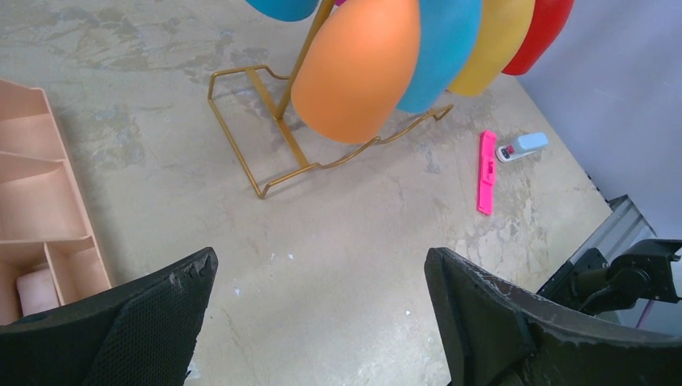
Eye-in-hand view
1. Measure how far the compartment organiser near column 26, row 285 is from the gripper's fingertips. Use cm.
28.1 cm
